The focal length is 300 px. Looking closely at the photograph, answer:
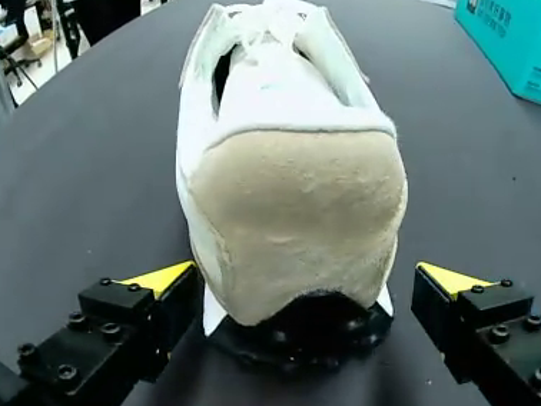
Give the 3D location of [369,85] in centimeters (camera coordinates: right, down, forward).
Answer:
(10.2, -12.1, 28.2)

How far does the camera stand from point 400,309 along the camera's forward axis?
0.473 ft

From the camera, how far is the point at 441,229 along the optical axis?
6.75 inches

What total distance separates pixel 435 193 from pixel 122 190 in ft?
0.746

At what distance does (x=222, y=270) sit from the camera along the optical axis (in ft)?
0.249

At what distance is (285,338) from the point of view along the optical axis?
117 mm

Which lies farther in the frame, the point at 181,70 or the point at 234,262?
the point at 181,70

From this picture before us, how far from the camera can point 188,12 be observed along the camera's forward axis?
1.587 ft

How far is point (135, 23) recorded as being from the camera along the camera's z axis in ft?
1.536

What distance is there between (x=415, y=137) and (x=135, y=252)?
230 mm

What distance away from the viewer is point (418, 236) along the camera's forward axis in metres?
0.170

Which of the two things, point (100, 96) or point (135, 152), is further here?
point (100, 96)

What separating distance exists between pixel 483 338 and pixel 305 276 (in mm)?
46

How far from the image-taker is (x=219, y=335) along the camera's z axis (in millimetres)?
129

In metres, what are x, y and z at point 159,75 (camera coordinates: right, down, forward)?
(-0.135, -0.144, 0.314)

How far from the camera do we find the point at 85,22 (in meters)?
0.851

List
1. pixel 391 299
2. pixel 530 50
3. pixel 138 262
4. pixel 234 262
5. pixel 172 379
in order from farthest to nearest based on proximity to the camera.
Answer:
pixel 530 50
pixel 138 262
pixel 391 299
pixel 172 379
pixel 234 262

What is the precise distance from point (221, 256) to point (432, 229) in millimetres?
152

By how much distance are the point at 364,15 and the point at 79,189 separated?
51.3cm

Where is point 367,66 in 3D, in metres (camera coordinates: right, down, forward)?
(0.110, -0.157, 0.309)

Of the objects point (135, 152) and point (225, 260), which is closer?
point (225, 260)

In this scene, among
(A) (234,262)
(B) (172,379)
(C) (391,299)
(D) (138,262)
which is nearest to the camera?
(A) (234,262)

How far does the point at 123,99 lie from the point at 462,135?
1.129 ft
